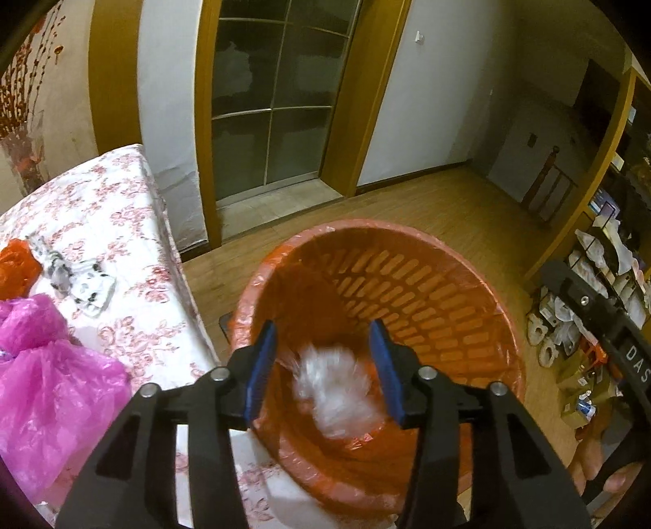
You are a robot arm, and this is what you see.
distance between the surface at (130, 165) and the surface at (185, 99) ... 0.55 meters.
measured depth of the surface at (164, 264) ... 0.18 meters.
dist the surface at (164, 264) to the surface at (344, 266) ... 0.20 meters.
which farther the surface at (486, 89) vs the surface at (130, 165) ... The surface at (486, 89).
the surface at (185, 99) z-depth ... 0.60 meters.
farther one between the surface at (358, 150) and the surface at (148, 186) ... The surface at (358, 150).
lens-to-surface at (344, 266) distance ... 0.30 meters.
